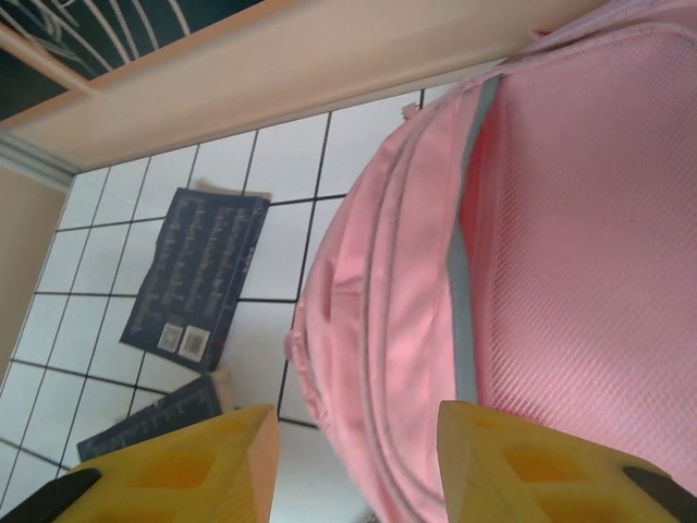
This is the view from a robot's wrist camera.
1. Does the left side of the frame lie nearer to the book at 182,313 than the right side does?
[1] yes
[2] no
[1] yes
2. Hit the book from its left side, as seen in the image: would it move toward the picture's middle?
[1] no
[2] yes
[2] yes
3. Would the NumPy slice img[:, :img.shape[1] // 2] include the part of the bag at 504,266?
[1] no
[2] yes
[1] no
